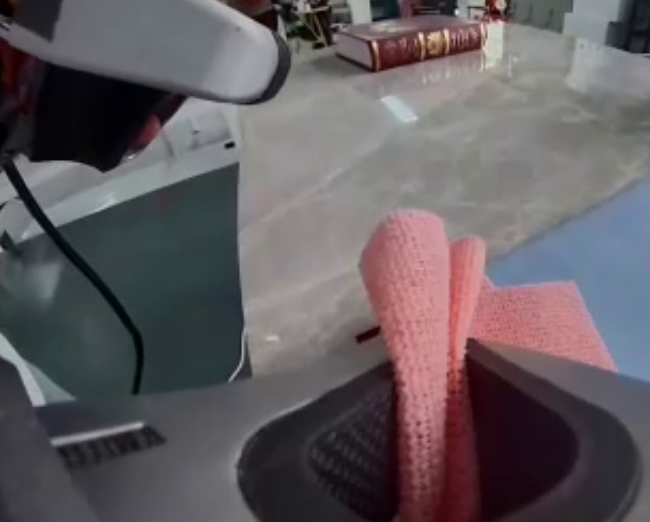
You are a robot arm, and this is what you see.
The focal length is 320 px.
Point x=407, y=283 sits 9.7cm from the camera.
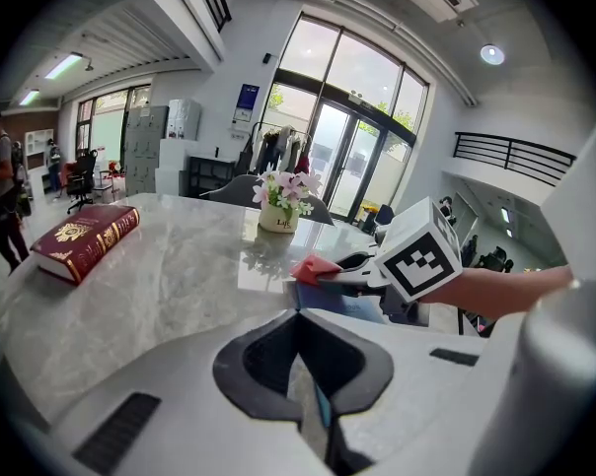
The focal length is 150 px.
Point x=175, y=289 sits 18.1cm from the camera.
